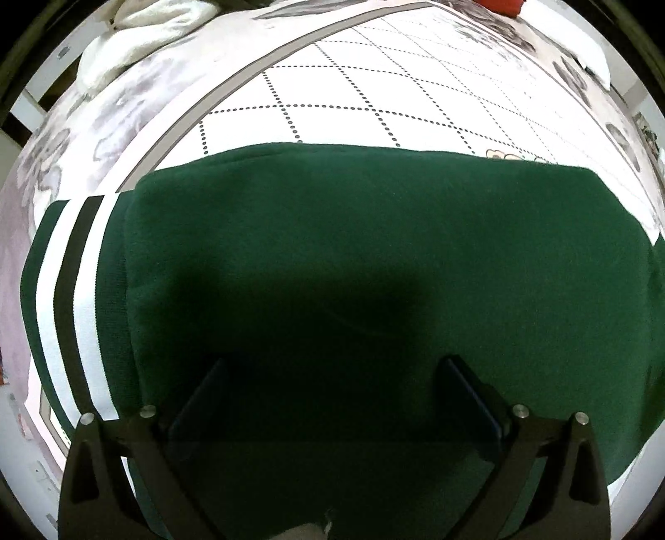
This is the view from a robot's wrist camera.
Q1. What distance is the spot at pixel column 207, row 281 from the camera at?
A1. ~11.3 cm

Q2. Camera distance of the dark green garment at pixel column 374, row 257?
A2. ~11.8 cm

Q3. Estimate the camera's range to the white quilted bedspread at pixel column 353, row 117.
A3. ~15.2 cm

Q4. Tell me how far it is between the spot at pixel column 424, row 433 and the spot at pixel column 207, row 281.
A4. ~12.9 cm

